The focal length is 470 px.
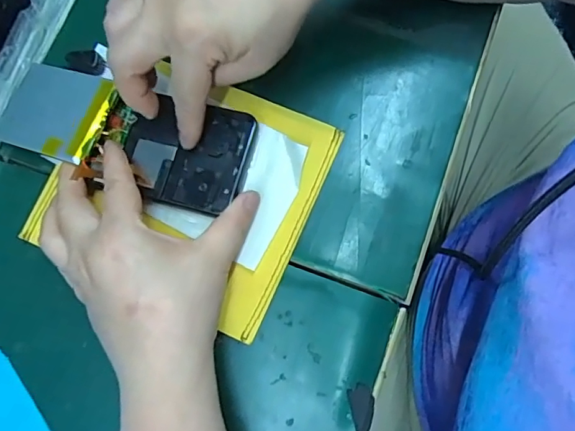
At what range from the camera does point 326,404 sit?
28.5 centimetres

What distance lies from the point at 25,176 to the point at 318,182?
0.212 metres

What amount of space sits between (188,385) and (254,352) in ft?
0.208

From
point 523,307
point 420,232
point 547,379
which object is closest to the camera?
point 547,379

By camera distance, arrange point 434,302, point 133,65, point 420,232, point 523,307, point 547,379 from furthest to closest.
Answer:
point 434,302 > point 420,232 > point 133,65 > point 523,307 > point 547,379

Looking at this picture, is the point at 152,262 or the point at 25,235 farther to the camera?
the point at 25,235

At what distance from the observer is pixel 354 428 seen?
0.283 meters

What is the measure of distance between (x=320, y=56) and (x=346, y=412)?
0.238 meters

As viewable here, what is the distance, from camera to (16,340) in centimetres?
33.1

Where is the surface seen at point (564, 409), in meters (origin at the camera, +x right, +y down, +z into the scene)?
(0.114, 0.080, 0.194)

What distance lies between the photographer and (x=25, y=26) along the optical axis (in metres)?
0.341

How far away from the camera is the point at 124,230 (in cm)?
25.1

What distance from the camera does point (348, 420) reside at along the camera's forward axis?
0.283m

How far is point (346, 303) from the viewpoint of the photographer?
29.7 centimetres

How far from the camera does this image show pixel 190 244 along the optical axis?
0.895ft

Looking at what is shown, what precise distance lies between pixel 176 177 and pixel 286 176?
2.89 inches

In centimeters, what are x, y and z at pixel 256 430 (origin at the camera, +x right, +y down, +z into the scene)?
(-1.9, 13.2, 28.8)

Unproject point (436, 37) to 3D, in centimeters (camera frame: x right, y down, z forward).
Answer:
(10.7, -12.8, 33.7)

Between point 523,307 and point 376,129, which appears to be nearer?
point 523,307

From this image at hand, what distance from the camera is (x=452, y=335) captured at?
1.108 feet

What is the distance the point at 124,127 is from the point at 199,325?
0.151 meters

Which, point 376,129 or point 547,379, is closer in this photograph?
point 547,379

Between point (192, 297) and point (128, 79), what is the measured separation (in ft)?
0.434
